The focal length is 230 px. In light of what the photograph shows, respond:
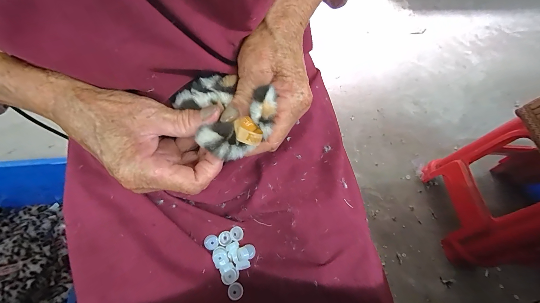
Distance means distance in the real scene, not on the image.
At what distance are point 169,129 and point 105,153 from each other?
4.5 centimetres

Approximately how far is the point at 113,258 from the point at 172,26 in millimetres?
218

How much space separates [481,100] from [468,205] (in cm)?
82.9

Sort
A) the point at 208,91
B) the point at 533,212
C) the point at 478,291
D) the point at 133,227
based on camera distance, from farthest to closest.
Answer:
1. the point at 478,291
2. the point at 533,212
3. the point at 133,227
4. the point at 208,91

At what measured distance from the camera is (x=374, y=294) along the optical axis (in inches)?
8.60

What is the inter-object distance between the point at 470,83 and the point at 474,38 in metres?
0.500

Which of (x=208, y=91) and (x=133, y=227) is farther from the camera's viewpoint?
(x=133, y=227)

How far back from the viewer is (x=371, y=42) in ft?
4.865

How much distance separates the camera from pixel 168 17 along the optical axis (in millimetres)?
137

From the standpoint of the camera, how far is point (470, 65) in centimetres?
134.0

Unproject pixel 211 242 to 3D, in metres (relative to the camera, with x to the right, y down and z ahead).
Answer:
(-0.069, 0.108, 0.277)

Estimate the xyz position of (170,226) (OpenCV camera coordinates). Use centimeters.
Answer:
(-10.9, 8.3, 25.6)

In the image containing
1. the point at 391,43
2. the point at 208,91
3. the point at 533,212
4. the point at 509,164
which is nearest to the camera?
the point at 208,91

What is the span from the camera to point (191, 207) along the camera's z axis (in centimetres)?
26.3

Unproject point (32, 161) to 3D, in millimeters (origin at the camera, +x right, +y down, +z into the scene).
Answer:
(-650, 27, 636)

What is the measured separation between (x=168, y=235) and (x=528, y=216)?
0.820m

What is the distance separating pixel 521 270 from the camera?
752mm

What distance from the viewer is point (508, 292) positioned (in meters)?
0.747

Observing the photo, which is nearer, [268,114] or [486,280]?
[268,114]

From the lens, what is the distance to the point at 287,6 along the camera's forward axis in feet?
0.623

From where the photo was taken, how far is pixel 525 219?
1.903 ft

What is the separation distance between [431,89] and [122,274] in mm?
1459
